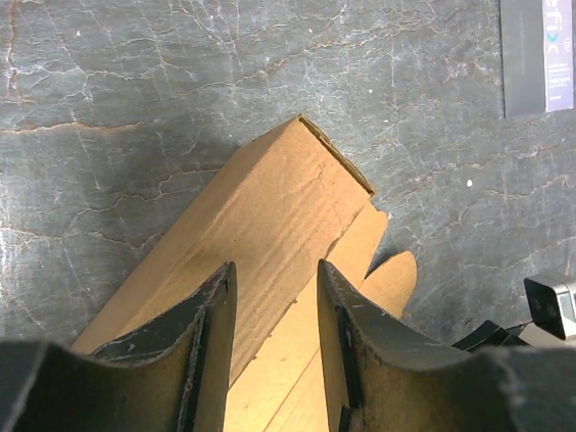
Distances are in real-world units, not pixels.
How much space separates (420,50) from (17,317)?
12.85 inches

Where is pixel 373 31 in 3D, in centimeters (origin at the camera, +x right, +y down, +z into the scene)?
(6.2, -13.5, 29.4)

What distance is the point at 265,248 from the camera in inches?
6.43

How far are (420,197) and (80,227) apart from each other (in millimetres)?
253

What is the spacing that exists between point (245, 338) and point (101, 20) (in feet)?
0.585

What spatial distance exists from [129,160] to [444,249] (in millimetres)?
270

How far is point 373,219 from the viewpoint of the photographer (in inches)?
11.97

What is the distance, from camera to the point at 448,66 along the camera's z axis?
1.102 feet

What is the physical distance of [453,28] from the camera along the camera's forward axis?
0.335 m

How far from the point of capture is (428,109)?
32.9cm

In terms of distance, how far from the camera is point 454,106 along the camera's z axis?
344 millimetres

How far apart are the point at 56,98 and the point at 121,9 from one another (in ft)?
0.193

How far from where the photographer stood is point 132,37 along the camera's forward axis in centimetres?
21.6

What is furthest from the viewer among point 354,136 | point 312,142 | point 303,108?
point 354,136

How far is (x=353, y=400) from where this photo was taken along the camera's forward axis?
0.253ft

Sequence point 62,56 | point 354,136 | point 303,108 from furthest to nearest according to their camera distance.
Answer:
point 354,136, point 303,108, point 62,56

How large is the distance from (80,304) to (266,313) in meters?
0.117

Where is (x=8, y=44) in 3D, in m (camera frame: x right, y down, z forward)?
(-0.134, -0.082, 0.189)

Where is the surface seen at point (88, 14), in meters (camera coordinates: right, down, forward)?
(-0.103, -0.104, 0.204)

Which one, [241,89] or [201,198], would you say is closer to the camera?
[201,198]

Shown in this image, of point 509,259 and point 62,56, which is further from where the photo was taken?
point 509,259

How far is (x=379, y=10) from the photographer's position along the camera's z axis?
0.969 feet

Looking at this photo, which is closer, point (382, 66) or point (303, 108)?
point (303, 108)
